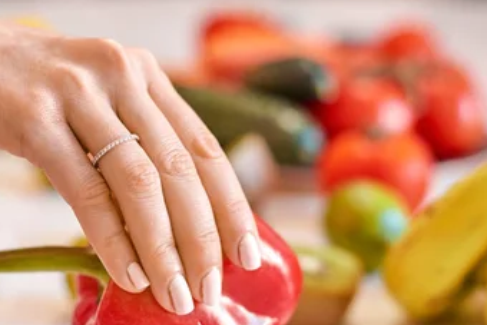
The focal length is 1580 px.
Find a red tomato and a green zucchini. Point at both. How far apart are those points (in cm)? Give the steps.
Red tomato: at (378, 163), depth ~ 98.1 cm
Green zucchini: at (258, 120), depth ~ 104.9 cm
Difference across the image ~ 8.0 cm
Depth difference = 104.9 - 98.1 = 6.8 cm
Distance = sqrt(difference across the image**2 + depth difference**2) = sqrt(8.0**2 + 6.8**2) = 10.5 cm
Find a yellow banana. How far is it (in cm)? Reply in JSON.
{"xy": [474, 222], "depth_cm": 80.9}
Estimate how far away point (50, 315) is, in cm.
87.7
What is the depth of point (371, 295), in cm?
89.9
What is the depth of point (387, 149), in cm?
98.8
